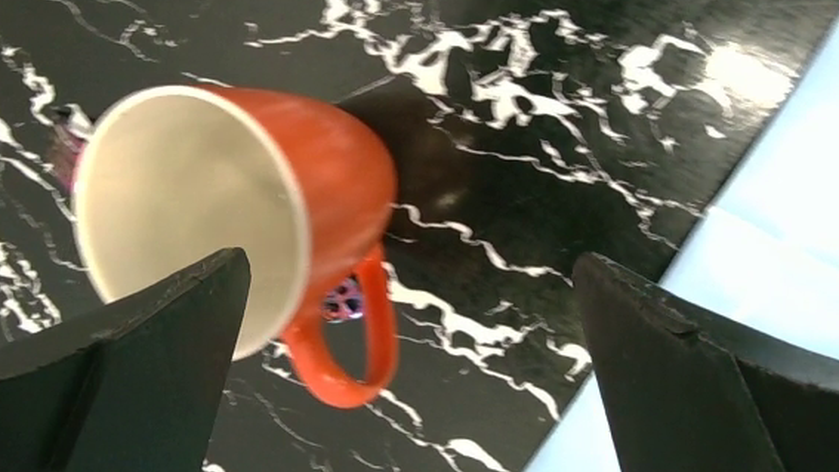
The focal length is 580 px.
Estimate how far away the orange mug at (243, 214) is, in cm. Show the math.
Physical size ≈ 11.7 cm
Edge pixels: (88, 143), (385, 280)
Apparent size = √((385 − 88)² + (280 − 143)²) = 327 px
Distance from the camera = focal length × physical size ÷ apparent size = 580 × 11.7 ÷ 327 = 20.8 cm
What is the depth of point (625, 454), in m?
0.119
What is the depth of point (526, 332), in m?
0.247
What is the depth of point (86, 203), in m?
0.176
